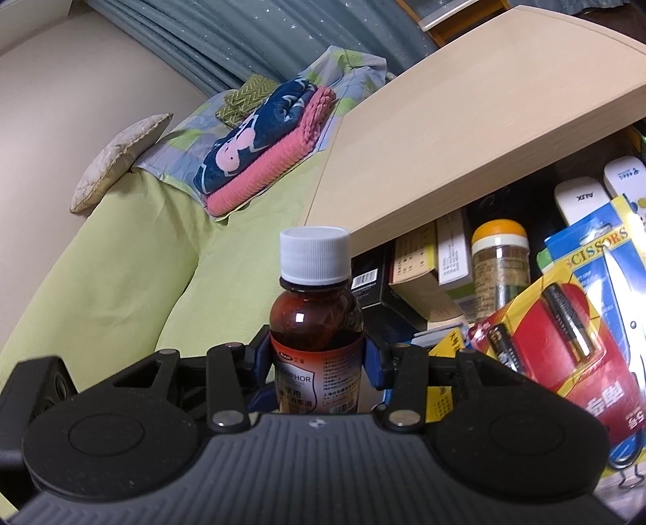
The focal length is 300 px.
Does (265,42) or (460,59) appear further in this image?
(265,42)

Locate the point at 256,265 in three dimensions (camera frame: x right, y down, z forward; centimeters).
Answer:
(-10.6, 0.9, 52.4)

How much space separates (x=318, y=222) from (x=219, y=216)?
845mm

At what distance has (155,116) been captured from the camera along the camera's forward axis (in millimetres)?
975

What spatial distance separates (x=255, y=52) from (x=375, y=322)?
5.714 ft

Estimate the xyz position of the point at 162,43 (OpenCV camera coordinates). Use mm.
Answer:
(-973, -1374, 1336)

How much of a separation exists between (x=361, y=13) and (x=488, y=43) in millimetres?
1264

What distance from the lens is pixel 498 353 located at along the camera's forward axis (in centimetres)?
13.9

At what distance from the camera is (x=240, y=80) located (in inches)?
60.47

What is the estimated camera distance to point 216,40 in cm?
134.6

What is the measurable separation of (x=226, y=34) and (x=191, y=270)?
1.388 m

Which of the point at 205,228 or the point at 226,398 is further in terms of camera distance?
the point at 205,228

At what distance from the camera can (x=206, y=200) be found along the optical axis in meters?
1.024

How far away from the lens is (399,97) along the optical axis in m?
0.335

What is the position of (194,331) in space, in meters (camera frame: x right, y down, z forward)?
(-0.254, 0.147, 0.575)

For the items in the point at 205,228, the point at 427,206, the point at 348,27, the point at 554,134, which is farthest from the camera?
the point at 348,27

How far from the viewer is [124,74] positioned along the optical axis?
1.283 meters

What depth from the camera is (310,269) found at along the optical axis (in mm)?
106

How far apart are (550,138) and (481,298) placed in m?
0.113

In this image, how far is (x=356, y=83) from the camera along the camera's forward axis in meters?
1.075

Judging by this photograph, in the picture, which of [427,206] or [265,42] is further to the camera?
[265,42]

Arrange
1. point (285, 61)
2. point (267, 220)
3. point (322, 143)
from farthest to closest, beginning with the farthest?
point (285, 61)
point (322, 143)
point (267, 220)

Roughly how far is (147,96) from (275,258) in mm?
1593
